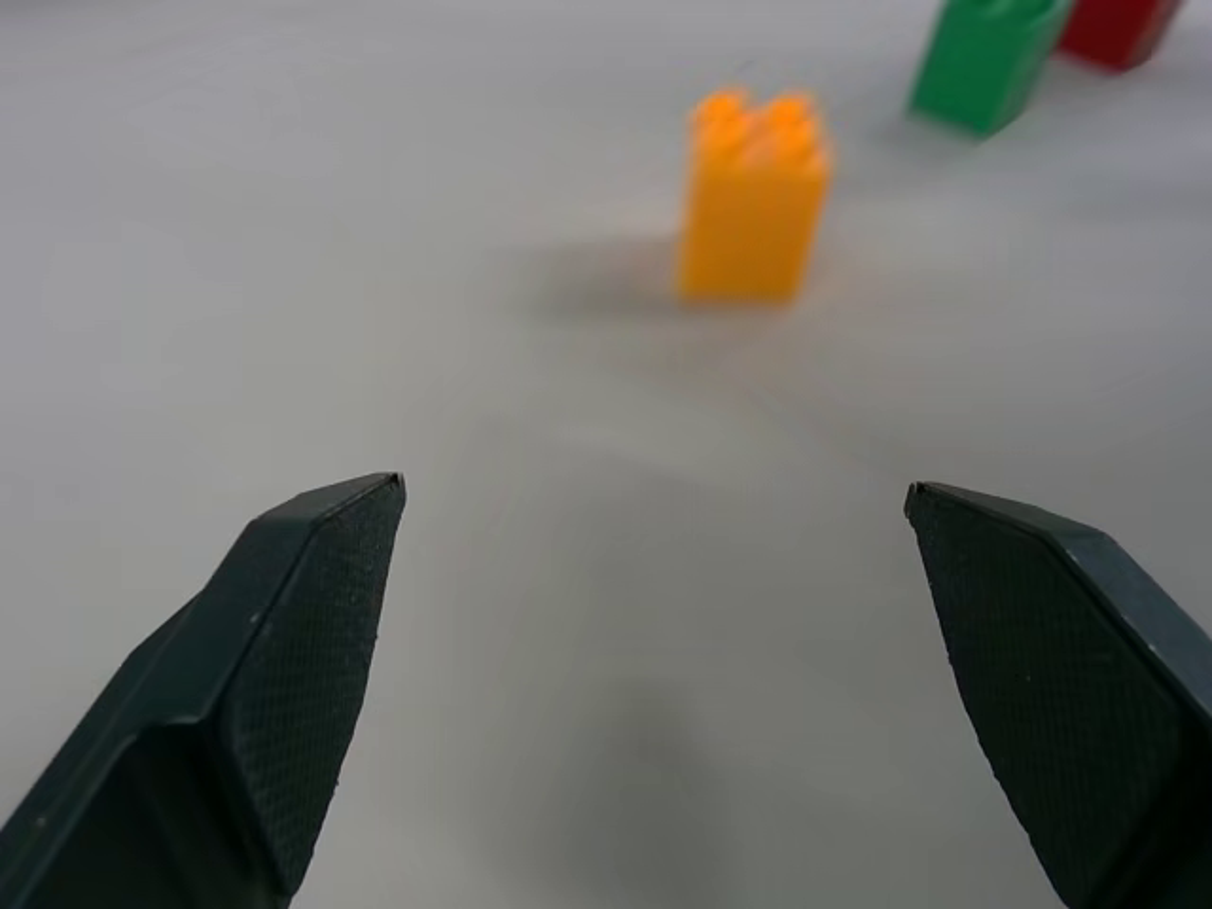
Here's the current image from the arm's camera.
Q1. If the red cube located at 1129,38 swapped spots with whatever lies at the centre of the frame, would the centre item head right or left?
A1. Right

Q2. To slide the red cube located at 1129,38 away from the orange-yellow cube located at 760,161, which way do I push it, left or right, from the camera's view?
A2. Right

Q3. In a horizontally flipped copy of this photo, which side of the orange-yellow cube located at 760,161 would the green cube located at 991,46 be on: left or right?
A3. Left

